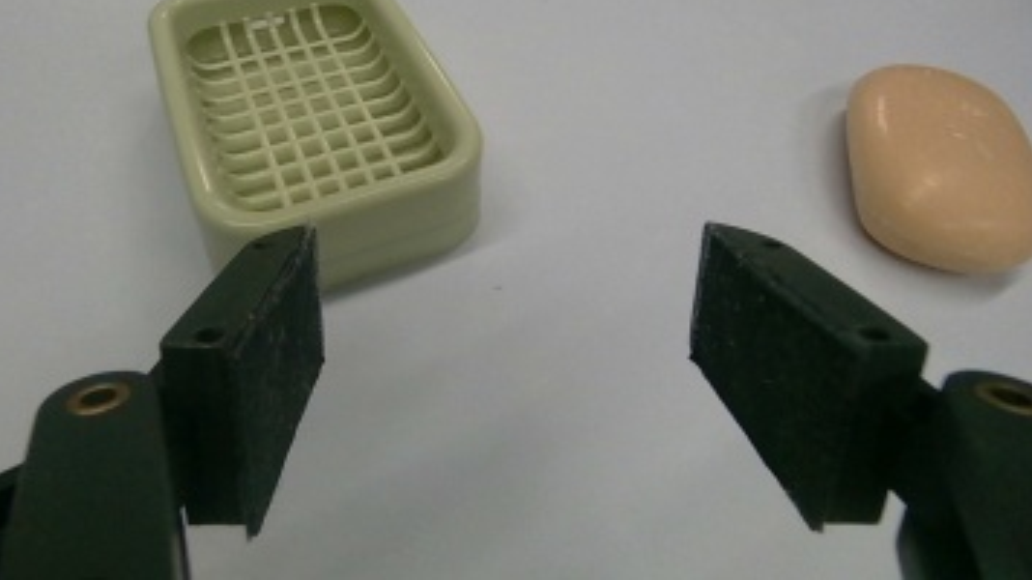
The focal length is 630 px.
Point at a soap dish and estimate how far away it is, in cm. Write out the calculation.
Location: (314, 126)
Edge pixels: (180, 162), (451, 85)
Span in the image = sqrt((451 - 180)^2 + (162 - 85)^2) = 282 px
Actual span: about 8.4 cm
Depth = focal length * actual span / span in the image = 630 * 8.4 / 282 = 18.8 cm
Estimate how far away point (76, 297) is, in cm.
18.2
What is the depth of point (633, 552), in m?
0.146
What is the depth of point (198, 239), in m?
0.197
